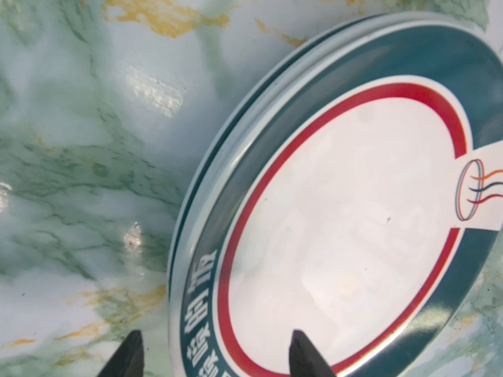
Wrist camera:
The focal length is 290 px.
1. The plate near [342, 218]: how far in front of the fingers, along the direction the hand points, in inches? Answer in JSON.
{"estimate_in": 2.0}
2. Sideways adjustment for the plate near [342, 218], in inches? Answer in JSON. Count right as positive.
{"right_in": 2.4}
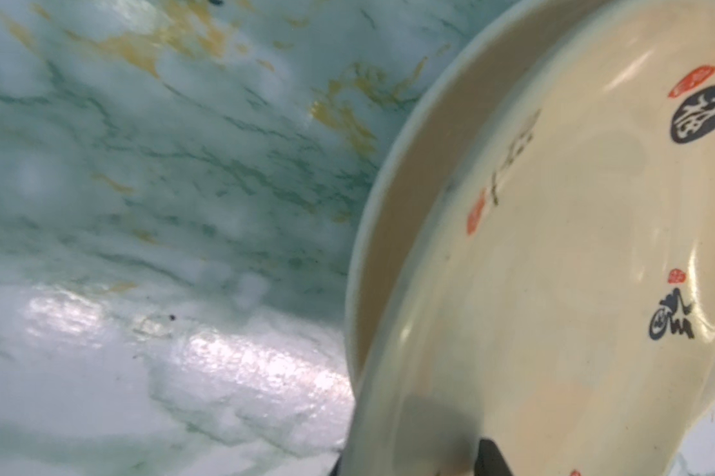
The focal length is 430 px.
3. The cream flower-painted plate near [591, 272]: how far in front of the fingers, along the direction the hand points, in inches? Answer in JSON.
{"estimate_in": 1.5}
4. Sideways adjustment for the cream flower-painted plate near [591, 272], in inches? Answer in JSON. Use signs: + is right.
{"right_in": 2.0}
